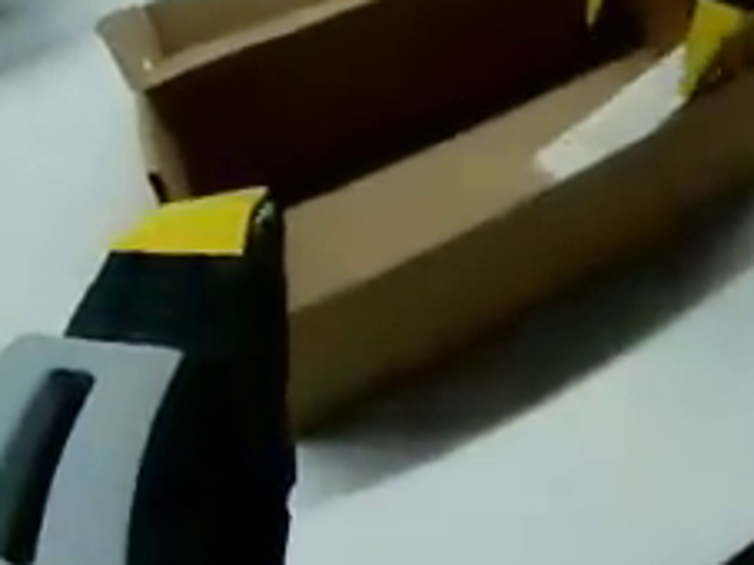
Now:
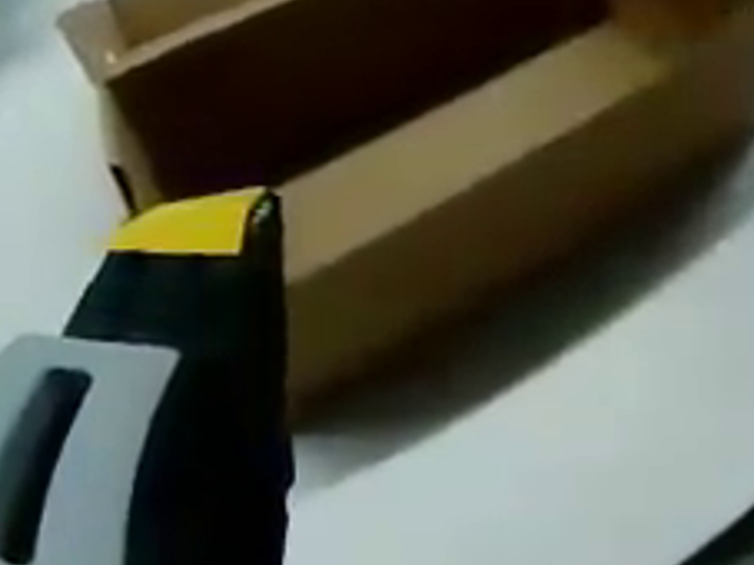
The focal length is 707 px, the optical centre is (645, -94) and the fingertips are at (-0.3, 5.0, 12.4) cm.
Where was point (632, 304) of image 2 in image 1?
[660, 327]
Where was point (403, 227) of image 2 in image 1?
[441, 246]
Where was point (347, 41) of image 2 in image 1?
[387, 59]
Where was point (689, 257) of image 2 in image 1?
[718, 283]
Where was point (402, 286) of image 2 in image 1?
[430, 302]
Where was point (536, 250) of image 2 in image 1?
[568, 272]
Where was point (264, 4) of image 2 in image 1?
[305, 20]
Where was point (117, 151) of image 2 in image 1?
[156, 158]
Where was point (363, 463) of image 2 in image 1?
[382, 474]
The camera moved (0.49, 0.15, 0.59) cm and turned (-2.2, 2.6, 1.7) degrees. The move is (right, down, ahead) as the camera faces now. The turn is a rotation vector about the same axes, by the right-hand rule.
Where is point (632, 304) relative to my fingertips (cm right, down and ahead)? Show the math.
In image 1: (660, 327)
Lens distortion: too large to triangulate
Depth by eye ≈ 27.0 cm
Right of the camera ≈ -0.6 cm
Down from the camera ≈ 17.2 cm
From the fingertips = (right, down, depth) - fingertips = (-0.6, 17.2, 27.0) - (-0.3, 5.0, 12.4) = (-0.3, 12.2, 14.6) cm
If I closed now, would that point be between the fingertips? no
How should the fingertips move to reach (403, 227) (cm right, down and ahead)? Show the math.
In image 1: (441, 246)
Lens distortion: too large to triangulate
Depth by eye ≈ 20.9 cm
Right of the camera ≈ -8.1 cm
Down from the camera ≈ 10.8 cm
From the fingertips = (right, down, depth) - fingertips = (-8.1, 10.8, 20.9) - (-0.3, 5.0, 12.4) = (-7.8, 5.8, 8.5) cm
If I closed now, would that point be between the fingertips? no
